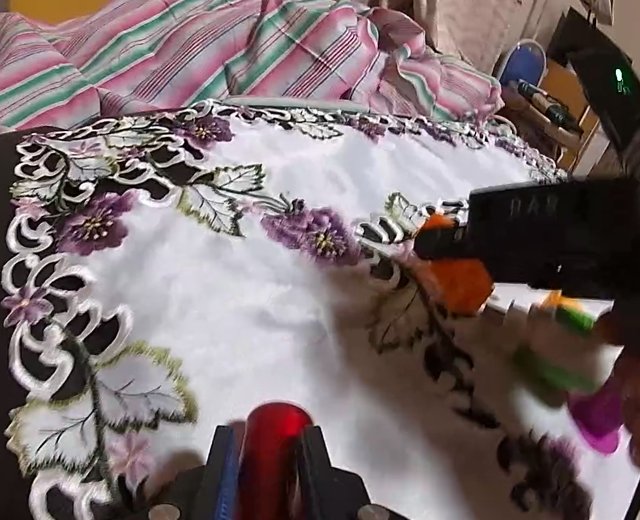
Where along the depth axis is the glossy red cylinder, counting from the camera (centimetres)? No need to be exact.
9 centimeters.
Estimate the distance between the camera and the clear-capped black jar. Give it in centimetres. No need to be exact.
Clear-capped black jar not found.
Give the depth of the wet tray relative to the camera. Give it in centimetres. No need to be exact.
Not in view.
